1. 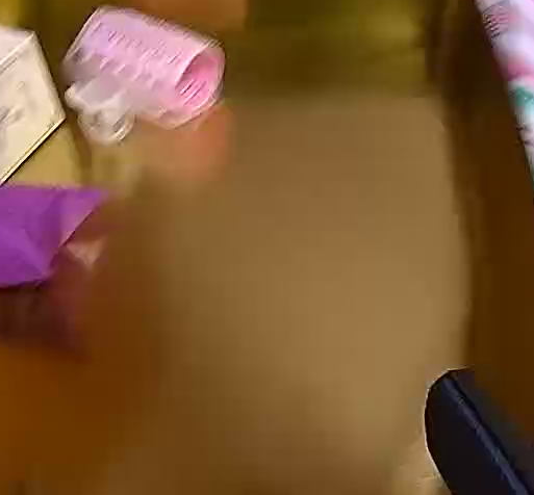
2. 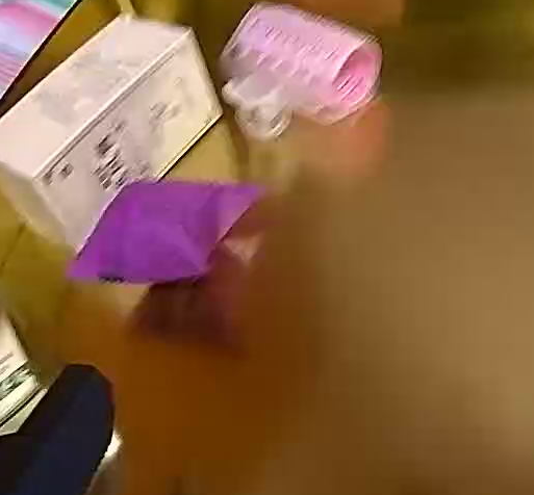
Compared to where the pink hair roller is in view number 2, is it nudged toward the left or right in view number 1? Left.
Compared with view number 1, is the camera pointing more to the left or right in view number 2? Left.
